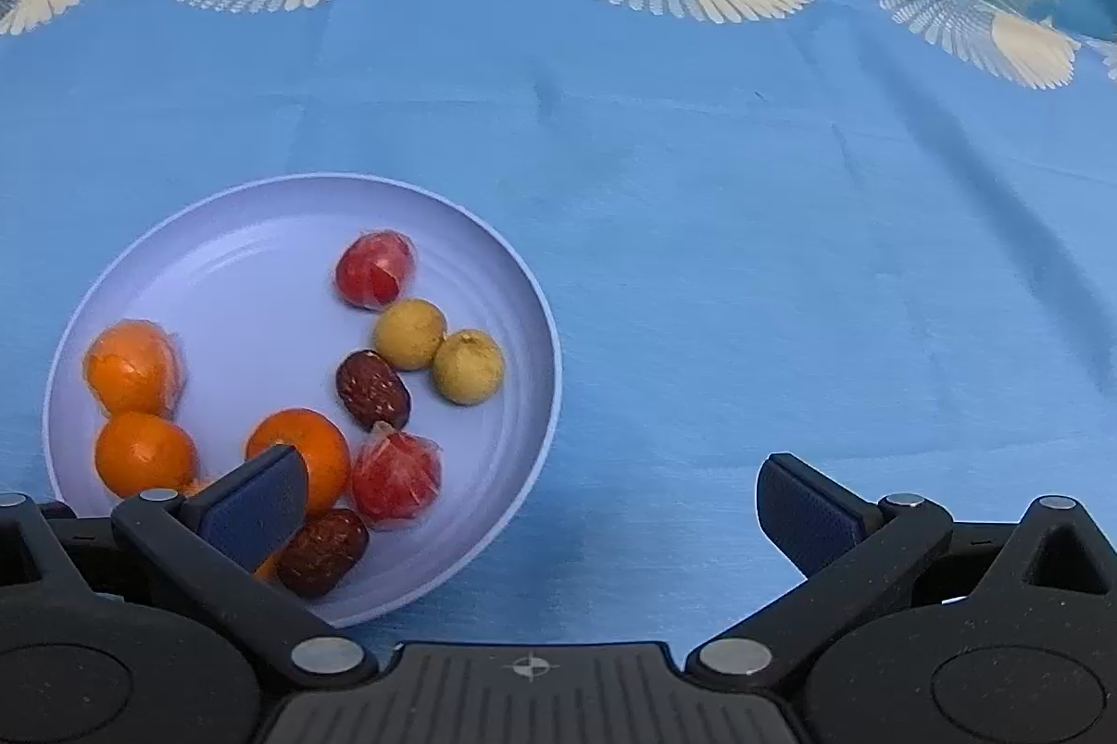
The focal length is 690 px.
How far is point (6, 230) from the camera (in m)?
0.302
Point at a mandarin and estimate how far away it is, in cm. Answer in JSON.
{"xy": [320, 434], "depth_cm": 21.9}
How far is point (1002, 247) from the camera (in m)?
0.333
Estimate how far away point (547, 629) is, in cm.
20.7
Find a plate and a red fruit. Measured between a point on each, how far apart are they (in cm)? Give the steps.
Plate: at (238, 271), depth ≈ 29.2 cm
Red fruit: at (377, 267), depth ≈ 27.0 cm
Difference in the image plane ≈ 7.1 cm
Depth difference = 29.2 - 27.0 = 2.2 cm
Straight-line distance = √(difference in the image plane² + depth difference²) = √(7.1² + 2.2²) = 7.4 cm
